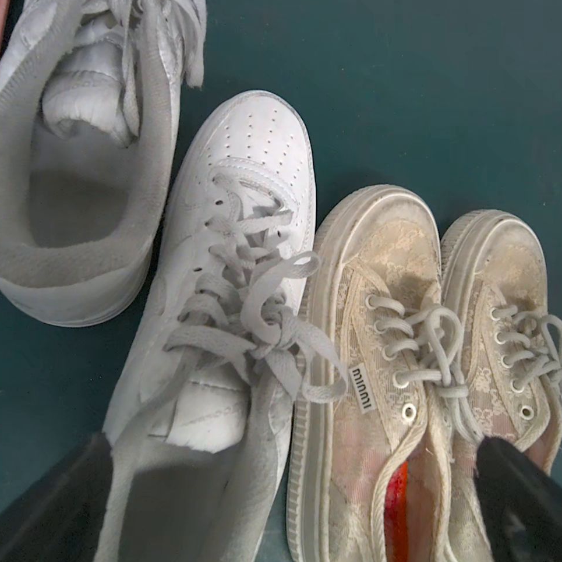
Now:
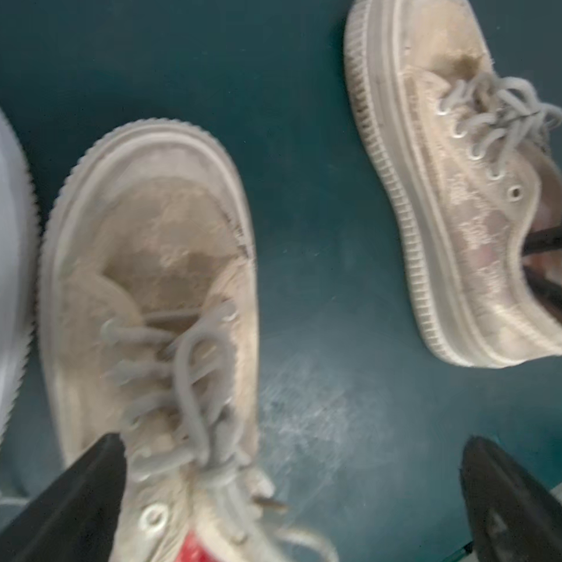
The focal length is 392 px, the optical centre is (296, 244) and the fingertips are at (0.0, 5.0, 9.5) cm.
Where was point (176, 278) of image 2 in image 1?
[393, 286]
